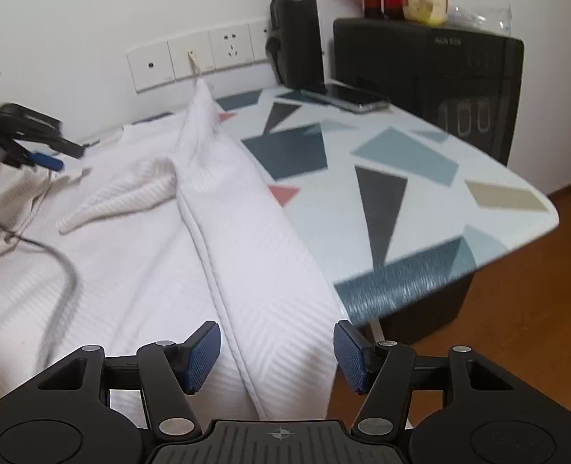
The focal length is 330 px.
the spot at (322, 161) vs the spot at (82, 298) depth delta ... 14.1 centimeters
the spot at (455, 50) vs the patterned counter at pixel (405, 185) depth delta ... 12.4 centimeters
the spot at (78, 211) vs the spot at (263, 362) depth delta ... 14.0 centimeters
the spot at (462, 240) vs the spot at (154, 324) depth delta ... 3.7 centimeters
